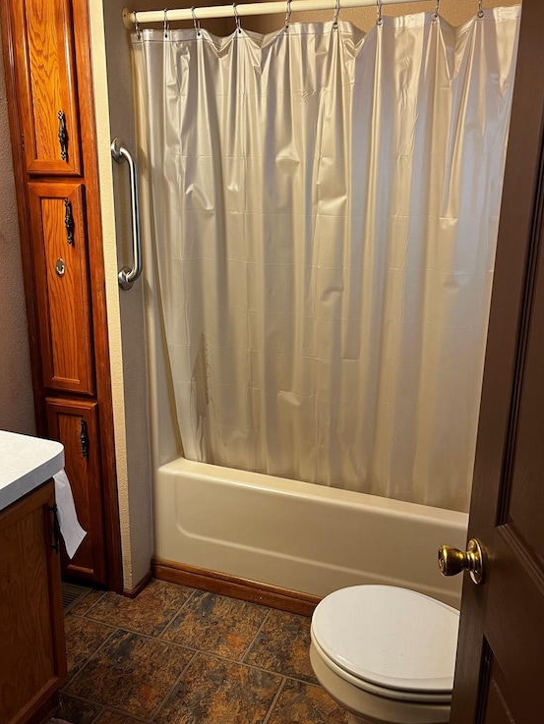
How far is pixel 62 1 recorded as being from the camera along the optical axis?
1.76 meters

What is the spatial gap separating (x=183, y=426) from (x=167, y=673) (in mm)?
823

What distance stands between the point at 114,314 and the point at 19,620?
3.13ft

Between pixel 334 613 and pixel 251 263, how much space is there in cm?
112

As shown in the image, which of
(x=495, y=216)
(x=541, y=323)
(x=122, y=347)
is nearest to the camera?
(x=541, y=323)

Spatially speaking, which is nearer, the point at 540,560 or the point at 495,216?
the point at 540,560

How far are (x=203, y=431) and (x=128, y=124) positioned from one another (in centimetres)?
112

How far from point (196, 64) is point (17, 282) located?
0.95m

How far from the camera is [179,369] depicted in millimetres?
2196

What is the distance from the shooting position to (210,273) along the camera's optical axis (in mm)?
2094

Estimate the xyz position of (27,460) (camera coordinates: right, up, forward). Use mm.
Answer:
(-591, -237, 1457)

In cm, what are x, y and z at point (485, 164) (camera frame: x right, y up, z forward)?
(61, 57, 170)

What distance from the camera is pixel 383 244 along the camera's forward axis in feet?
6.16

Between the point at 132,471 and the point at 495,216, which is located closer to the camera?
the point at 495,216

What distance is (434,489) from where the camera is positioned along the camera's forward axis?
2.03 m

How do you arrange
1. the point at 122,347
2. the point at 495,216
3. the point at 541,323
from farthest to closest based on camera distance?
1. the point at 122,347
2. the point at 495,216
3. the point at 541,323

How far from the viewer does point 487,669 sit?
2.98ft

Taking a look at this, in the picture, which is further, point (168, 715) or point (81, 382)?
point (81, 382)

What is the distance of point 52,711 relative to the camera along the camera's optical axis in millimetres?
1752

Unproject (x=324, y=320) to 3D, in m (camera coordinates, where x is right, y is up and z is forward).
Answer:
(0.17, 0.14, 2.01)

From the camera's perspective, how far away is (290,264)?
201 centimetres

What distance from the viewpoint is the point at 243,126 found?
6.30ft

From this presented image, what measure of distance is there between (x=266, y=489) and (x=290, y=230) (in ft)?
2.98
